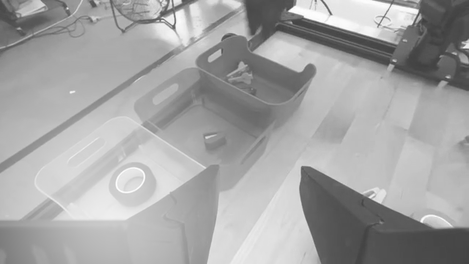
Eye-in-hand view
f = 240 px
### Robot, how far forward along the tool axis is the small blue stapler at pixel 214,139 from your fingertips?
10.9 inches

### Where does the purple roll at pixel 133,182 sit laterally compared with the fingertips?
left: 6.8 inches

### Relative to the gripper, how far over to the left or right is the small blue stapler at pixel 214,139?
left: 1.9 inches

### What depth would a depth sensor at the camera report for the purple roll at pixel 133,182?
14.5 inches

